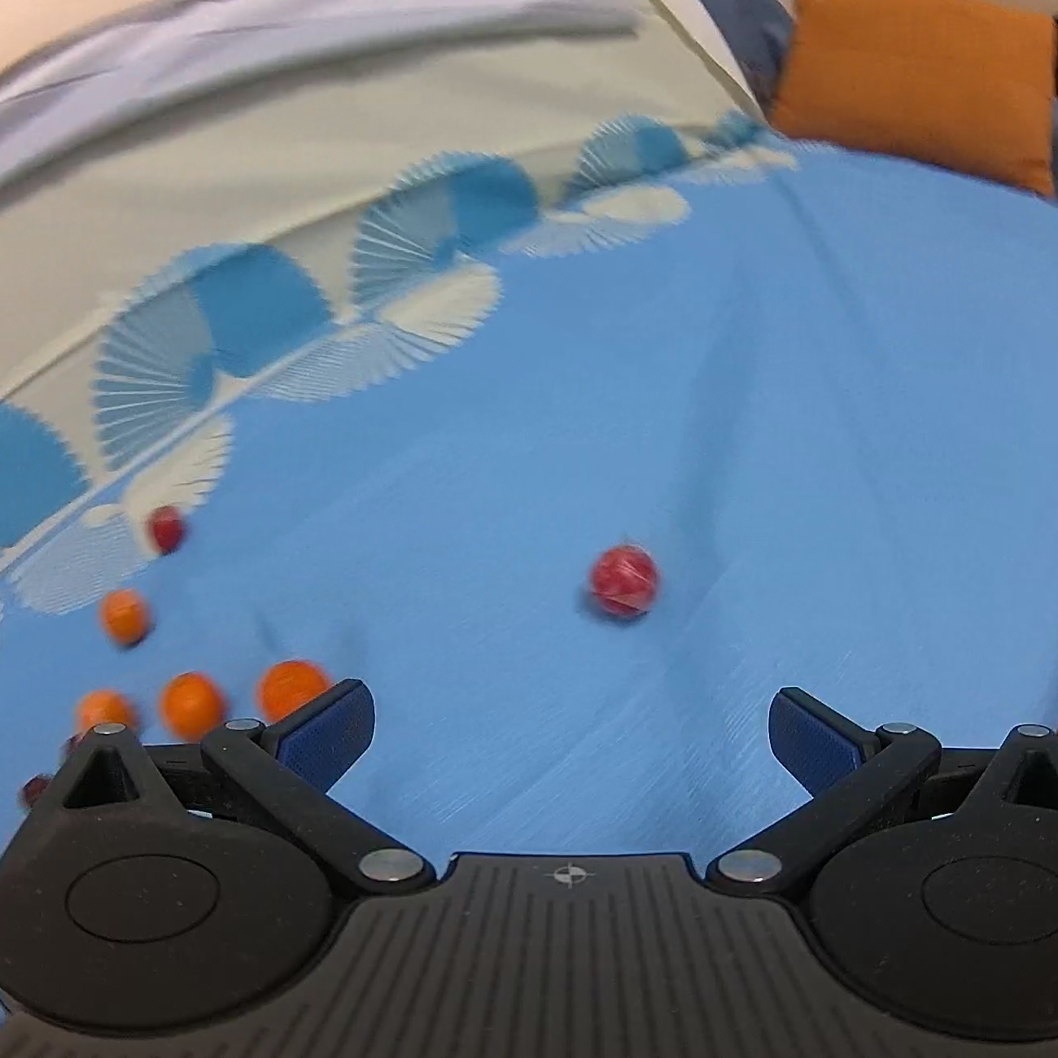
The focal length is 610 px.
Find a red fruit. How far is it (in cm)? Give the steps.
Location: (622, 580)
Opposite edges: (607, 616), (641, 548)
Size in the image = √((641 − 607)² + (616 − 548)²) = 76 px
Real size ≈ 3.4 cm
Depth = focal length × real size ÷ size in the image = 610 × 3.4 ÷ 76 = 27.3 cm
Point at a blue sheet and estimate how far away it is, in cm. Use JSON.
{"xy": [740, 455], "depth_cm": 33.6}
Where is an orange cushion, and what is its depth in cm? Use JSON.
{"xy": [914, 78], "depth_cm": 67.2}
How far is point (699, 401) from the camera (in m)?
0.38
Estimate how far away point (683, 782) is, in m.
0.21
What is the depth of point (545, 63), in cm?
59.9
